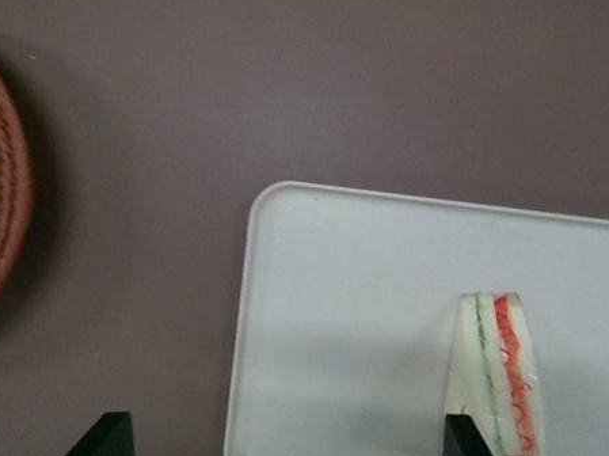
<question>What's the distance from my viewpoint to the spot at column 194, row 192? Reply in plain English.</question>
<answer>From where the picture was taken, the spot at column 194, row 192 is about 17.9 inches away.</answer>
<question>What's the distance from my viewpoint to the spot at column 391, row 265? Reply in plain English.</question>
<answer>From where the picture was taken, the spot at column 391, row 265 is about 17.2 inches away.</answer>
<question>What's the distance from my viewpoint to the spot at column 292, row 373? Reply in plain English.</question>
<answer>From where the picture was taken, the spot at column 292, row 373 is about 17.5 inches away.</answer>
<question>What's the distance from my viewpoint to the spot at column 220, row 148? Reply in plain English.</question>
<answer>From where the picture was taken, the spot at column 220, row 148 is about 17.8 inches away.</answer>
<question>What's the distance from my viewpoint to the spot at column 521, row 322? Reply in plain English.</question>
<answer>From where the picture was taken, the spot at column 521, row 322 is about 16.0 inches away.</answer>
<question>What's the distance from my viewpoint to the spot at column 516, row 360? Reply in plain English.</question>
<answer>From where the picture was taken, the spot at column 516, row 360 is about 15.0 inches away.</answer>
